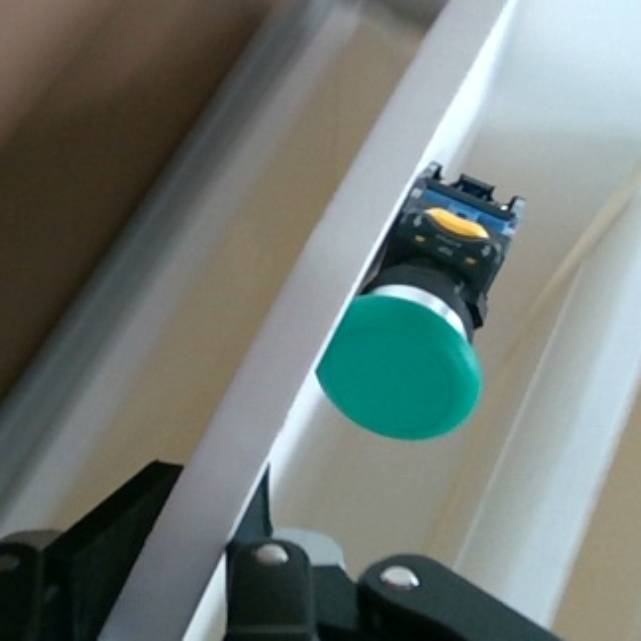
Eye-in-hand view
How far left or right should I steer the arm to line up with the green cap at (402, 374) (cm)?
Probably 4.4 centimetres right.
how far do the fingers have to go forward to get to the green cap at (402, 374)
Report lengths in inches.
Close to 0.3 inches.
